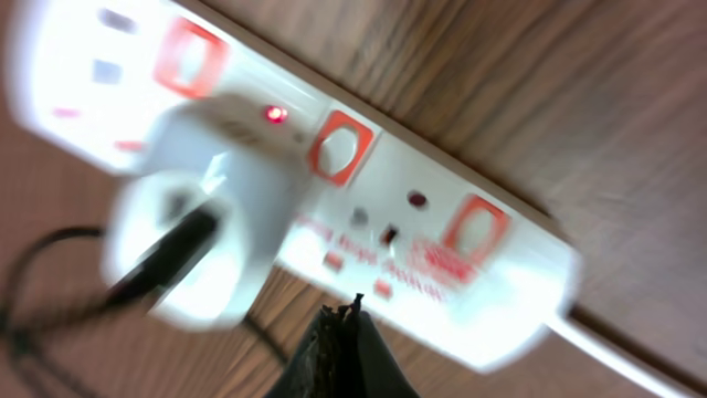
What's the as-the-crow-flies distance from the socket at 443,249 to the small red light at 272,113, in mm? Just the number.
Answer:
75
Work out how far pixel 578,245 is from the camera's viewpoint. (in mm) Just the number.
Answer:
147
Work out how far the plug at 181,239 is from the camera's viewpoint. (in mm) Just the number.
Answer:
84
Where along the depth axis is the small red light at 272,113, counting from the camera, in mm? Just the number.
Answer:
115
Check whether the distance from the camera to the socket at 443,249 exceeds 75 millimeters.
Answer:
yes
